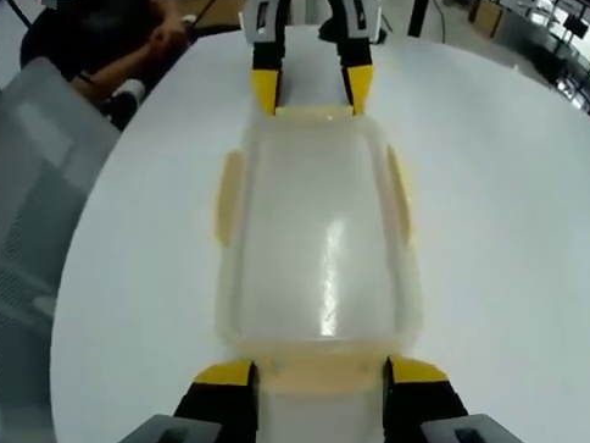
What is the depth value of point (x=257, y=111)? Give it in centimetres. around 23.0 cm
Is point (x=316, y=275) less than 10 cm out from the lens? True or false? false
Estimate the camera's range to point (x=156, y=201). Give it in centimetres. around 18.6 cm
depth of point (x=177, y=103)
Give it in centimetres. around 25.5 cm
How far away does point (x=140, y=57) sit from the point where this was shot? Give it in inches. around 19.6 in
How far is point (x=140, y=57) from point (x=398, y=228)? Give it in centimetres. around 74.2 cm
